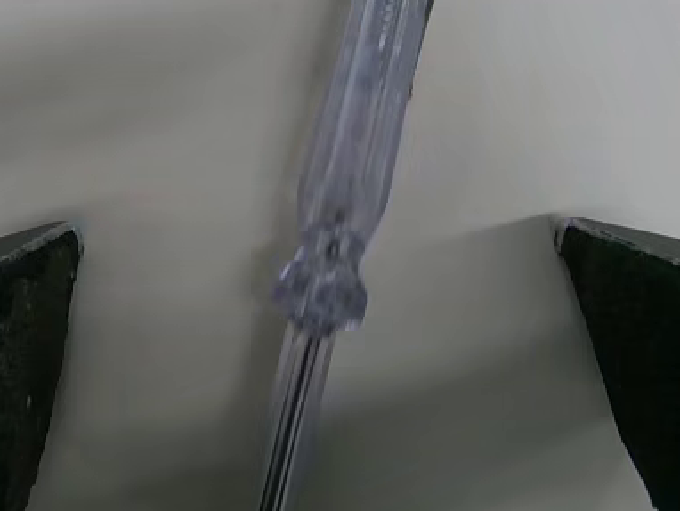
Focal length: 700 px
From this vantage point, how far off is the spot at x=242, y=127? Report lengths in centimetres. -> 11.0
Q: distance between the spot at x=518, y=180 and the spot at x=56, y=488? Report lengths in centimetres. -> 8.3
If I drew a straight line from the spot at x=339, y=394 to the spot at x=362, y=98, how long would it be? Report lengths in centimetres. -> 4.1
distance camera the spot at x=362, y=98
Report lengths in centimetres. -> 9.7
Report the point-to-point distance between the spot at x=289, y=446 and the spot at x=242, y=127. Report lengths in centimetres. -> 4.9
Identify whichever of the spot at x=518, y=180 and the spot at x=56, y=488 lies farther from the camera. -> spot at x=518, y=180
